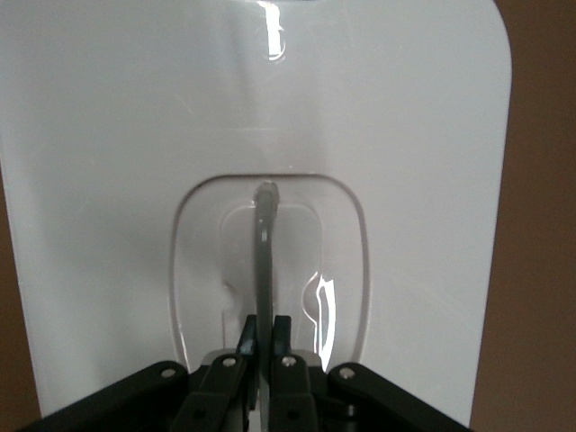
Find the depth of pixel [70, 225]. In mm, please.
203 mm
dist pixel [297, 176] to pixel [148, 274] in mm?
108 mm
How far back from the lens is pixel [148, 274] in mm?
210 mm
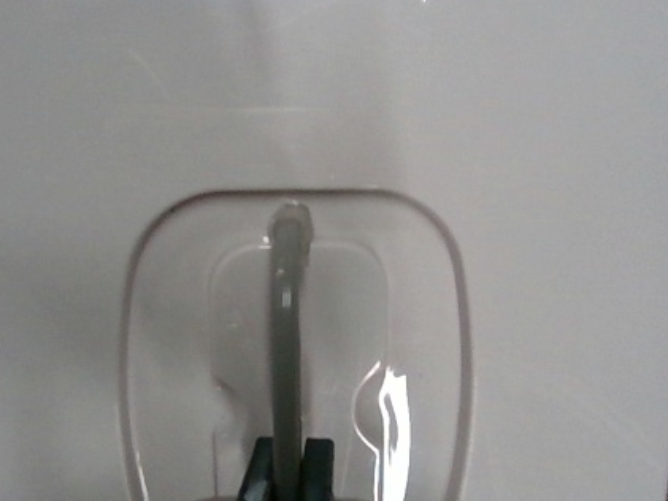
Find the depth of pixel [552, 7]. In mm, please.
207 mm
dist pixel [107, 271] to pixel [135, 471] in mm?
71 mm
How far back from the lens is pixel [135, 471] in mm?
212 mm
